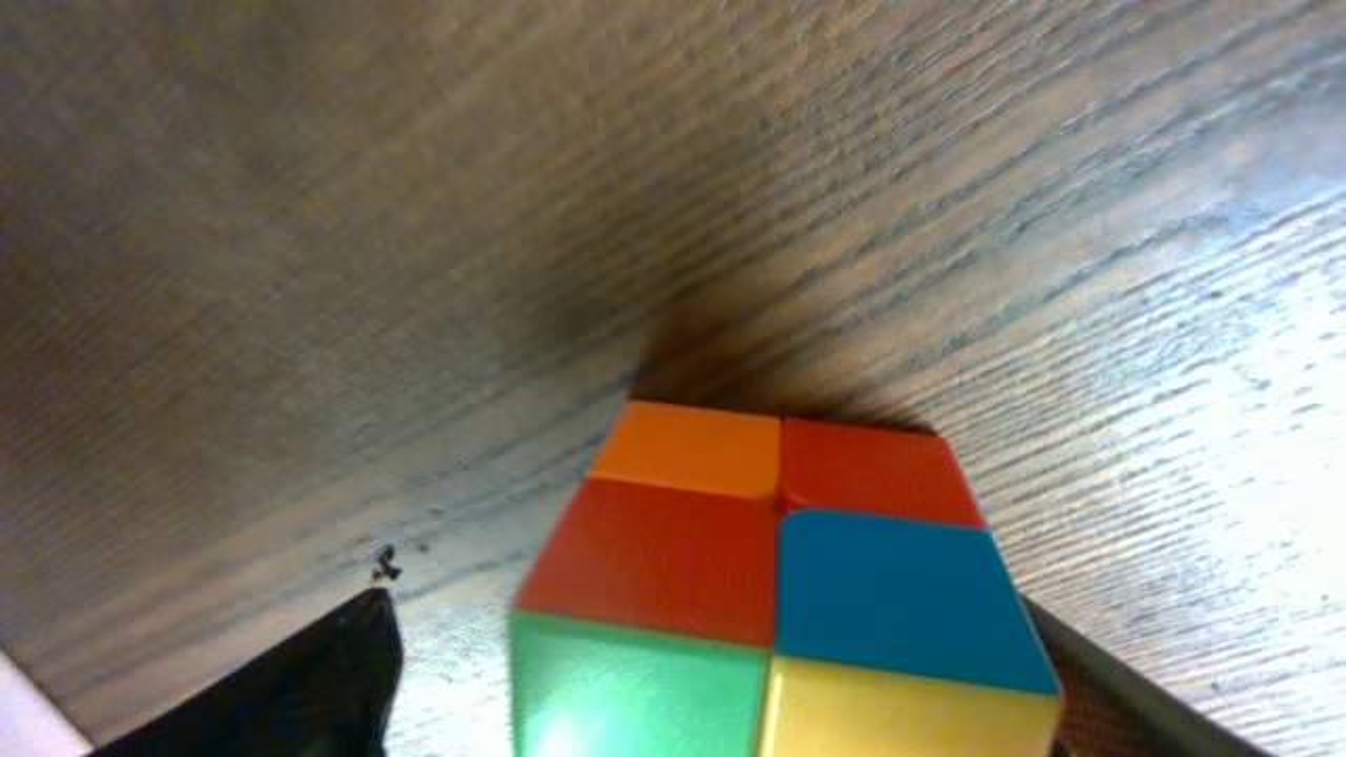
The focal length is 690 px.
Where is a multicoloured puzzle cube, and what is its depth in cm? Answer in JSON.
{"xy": [768, 610], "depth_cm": 6.4}
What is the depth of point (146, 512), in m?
0.14
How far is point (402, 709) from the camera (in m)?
0.09
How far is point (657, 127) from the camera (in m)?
0.09
